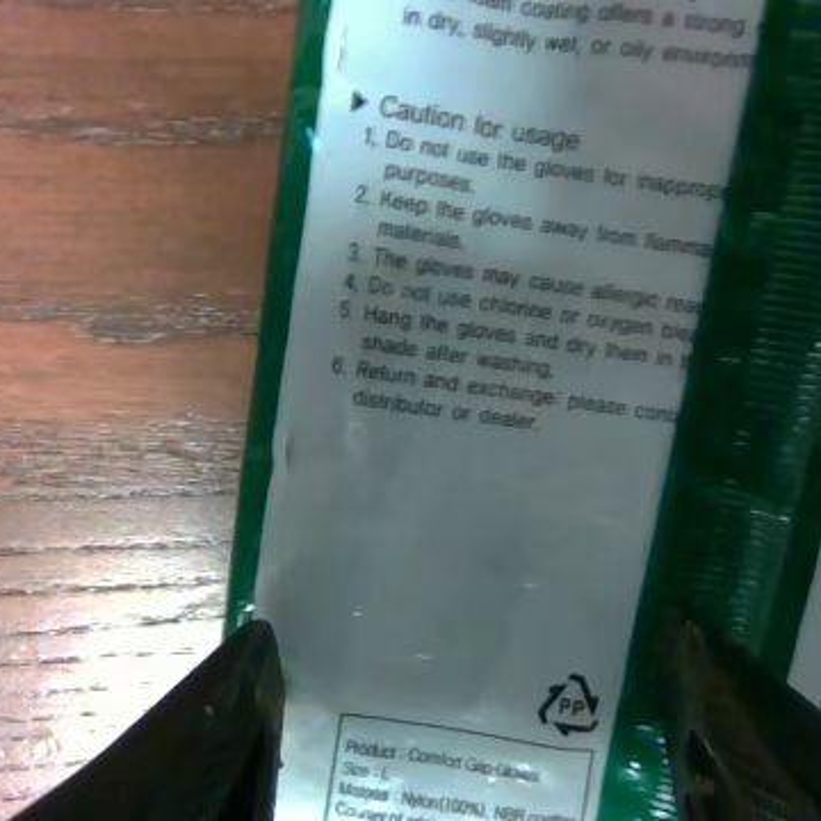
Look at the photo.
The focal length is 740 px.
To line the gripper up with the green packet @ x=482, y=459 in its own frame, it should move 0.4 cm right and 2.6 cm up.
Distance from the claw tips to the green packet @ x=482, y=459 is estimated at 2.9 cm.
